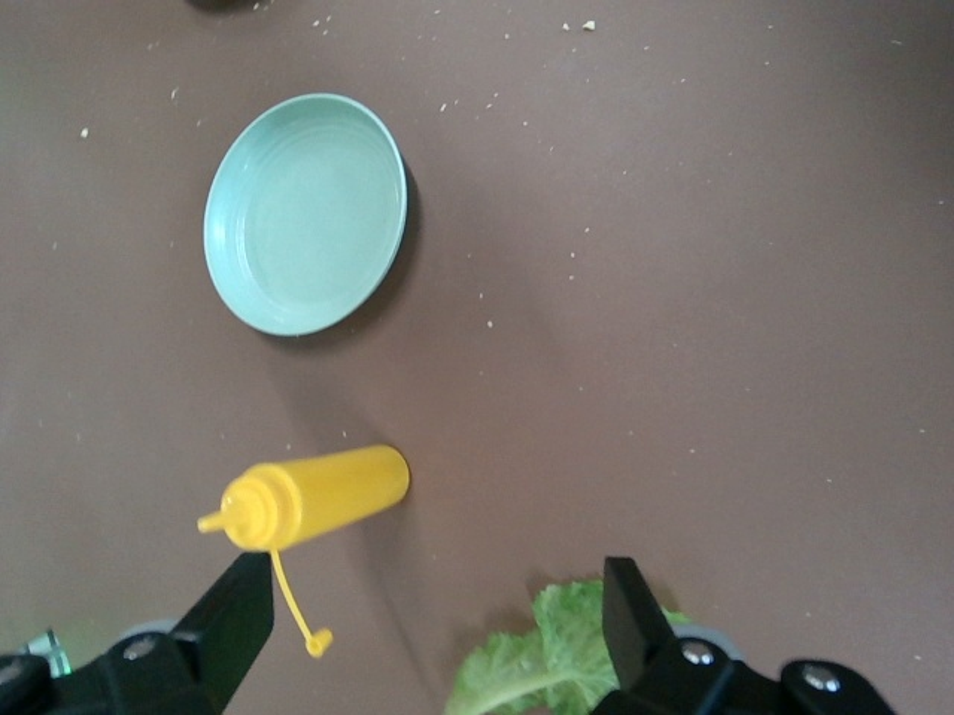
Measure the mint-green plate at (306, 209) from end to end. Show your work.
Real size ≈ 19.7 cm
Opposite edges: (305, 96), (305, 332)
Apparent size = 332 - 96 = 236 px
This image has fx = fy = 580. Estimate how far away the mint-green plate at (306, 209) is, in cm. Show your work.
Distance from the camera = focal length × real size / apparent size = 580 × 19.7 / 236 = 48.4 cm
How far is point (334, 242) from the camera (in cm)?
47.5
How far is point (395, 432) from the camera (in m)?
0.447
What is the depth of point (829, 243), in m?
0.351
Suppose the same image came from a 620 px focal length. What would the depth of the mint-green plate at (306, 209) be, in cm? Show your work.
Distance from the camera = focal length × real size / apparent size = 620 × 19.7 / 236 = 51.8 cm
